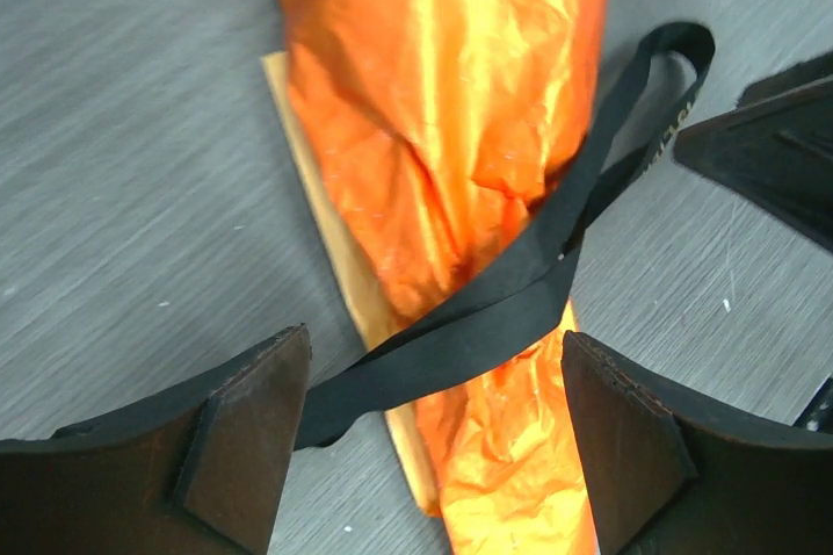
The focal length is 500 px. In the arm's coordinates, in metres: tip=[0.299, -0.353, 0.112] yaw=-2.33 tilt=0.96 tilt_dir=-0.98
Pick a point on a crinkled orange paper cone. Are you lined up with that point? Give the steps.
Crinkled orange paper cone: at (441, 89)
Where the gripper would land, going straight down: (398, 332)
Error right in the picture ≈ 0.008 m
Error up in the picture ≈ 0.085 m
Picture right, in the arm's axes = (cos(yaw), sin(yaw)) = (cos(-2.33), sin(-2.33)) = (-0.688, -0.725)
Picture up, in the arm's axes = (-sin(yaw), cos(yaw)) = (0.725, -0.688)
Move = error right * picture right + error up * picture up = 0.008 * (-0.688, -0.725) + 0.085 * (0.725, -0.688) = (0.056, -0.064) m
New position = tip + move = (0.299, -0.353) + (0.056, -0.064) = (0.355, -0.417) m
Distance to move = sqrt(0.056^2 + (-0.064)^2) = 0.085 m
Lined up (within 0.02 m)? 0.085 >= 0.02, so no
